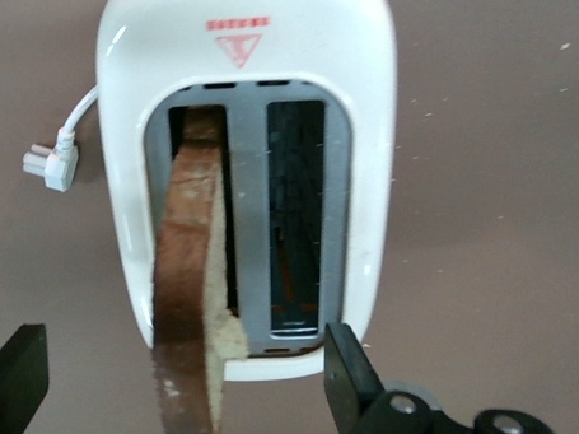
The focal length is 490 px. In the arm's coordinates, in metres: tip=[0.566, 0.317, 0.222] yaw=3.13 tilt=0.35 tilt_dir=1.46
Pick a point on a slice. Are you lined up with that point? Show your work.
Slice: pixel (197, 335)
Going straight down, the gripper lands at: (187, 336)
Gap right in the picture ≈ 0.004 m
Gap up in the picture ≈ 0.005 m
Picture right, in the arm's axes = (cos(yaw), sin(yaw)) = (cos(3.13), sin(3.13)) = (-1.000, 0.012)
Picture up, in the arm's axes = (-sin(yaw), cos(yaw)) = (-0.012, -1.000)
Move = gap right × picture right + gap up × picture up = 0.004 × (-1.000, 0.012) + 0.005 × (-0.012, -1.000) = (-0.004, -0.005) m
Target = tip + move = (0.566, 0.317) + (-0.004, -0.005) = (0.562, 0.312) m
Distance to move = √((-0.004)² + (-0.005)²) = 0.006 m
Lined up (within 0.02 m)? 0.006 < 0.02, so yes
